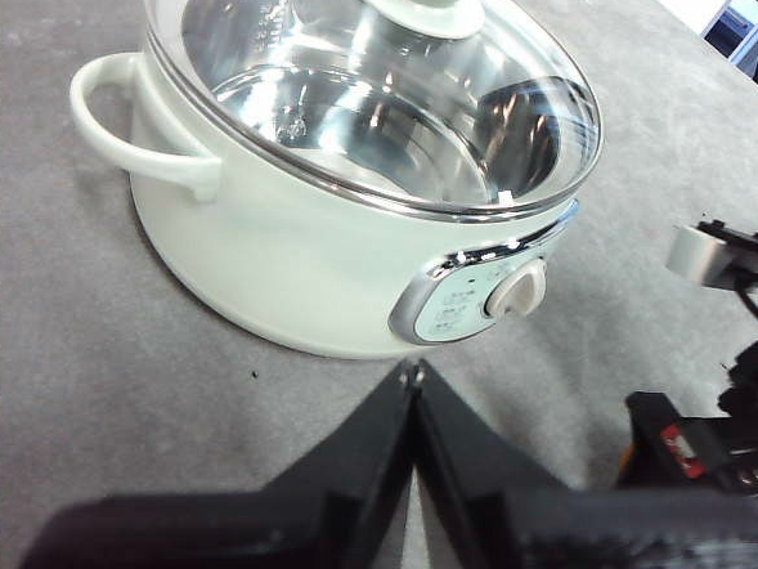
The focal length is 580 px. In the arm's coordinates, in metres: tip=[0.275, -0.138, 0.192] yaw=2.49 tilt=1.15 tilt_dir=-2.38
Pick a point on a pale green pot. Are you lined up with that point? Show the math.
Pale green pot: at (288, 236)
Going straight down, the gripper lands: below the picture
Gap right in the picture ≈ -0.031 m
Gap up in the picture ≈ 0.106 m
Picture right, in the arm's axes = (cos(yaw), sin(yaw)) = (cos(2.49), sin(2.49)) = (-0.795, 0.606)
Picture up, in the arm's axes = (-sin(yaw), cos(yaw)) = (-0.606, -0.795)
Move = gap right × picture right + gap up × picture up = -0.031 × (-0.795, 0.606) + 0.106 × (-0.606, -0.795) = (-0.040, -0.103) m
Target = tip + move = (0.275, -0.138) + (-0.040, -0.103) = (0.235, -0.241) m
Distance to move = √((-0.040)² + (-0.103)²) = 0.110 m
Lined up (within 0.02 m)? 0.110 ≥ 0.02, so no
